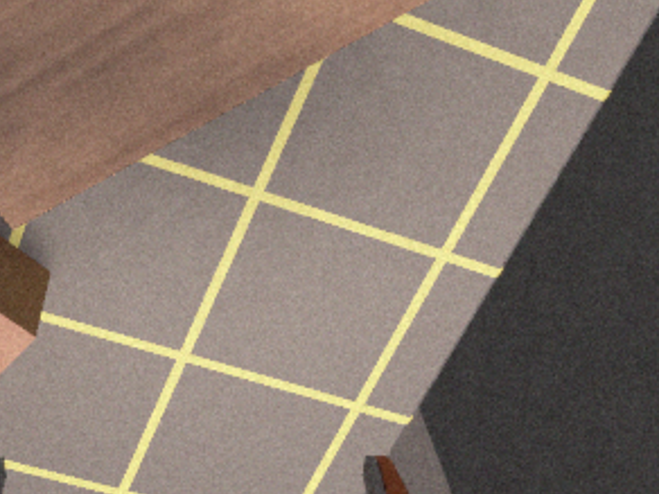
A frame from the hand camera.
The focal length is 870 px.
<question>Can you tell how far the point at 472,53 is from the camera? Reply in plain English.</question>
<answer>Maybe 206 millimeters.</answer>
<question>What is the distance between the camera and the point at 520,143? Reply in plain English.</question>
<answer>220 millimeters.</answer>
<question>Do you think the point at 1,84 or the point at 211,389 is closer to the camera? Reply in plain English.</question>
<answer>Closer: the point at 1,84</answer>
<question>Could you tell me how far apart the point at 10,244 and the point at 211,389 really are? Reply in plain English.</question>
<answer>~69 millimeters</answer>
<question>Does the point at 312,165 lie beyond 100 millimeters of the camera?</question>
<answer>Yes</answer>
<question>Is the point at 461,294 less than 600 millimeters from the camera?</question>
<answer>Yes</answer>
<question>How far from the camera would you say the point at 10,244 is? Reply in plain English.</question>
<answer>The camera is 210 millimeters from the point at 10,244.</answer>
